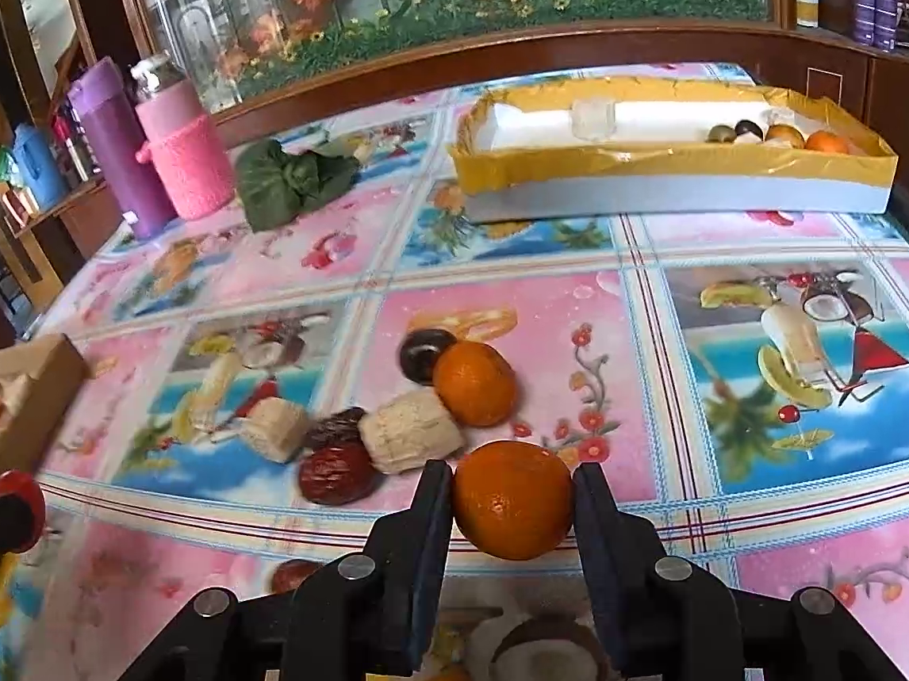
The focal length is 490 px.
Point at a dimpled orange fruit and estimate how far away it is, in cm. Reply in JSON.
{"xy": [512, 488], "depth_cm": 11.1}
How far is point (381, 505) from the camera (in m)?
0.169
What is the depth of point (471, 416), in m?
0.174
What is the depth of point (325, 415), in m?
0.205
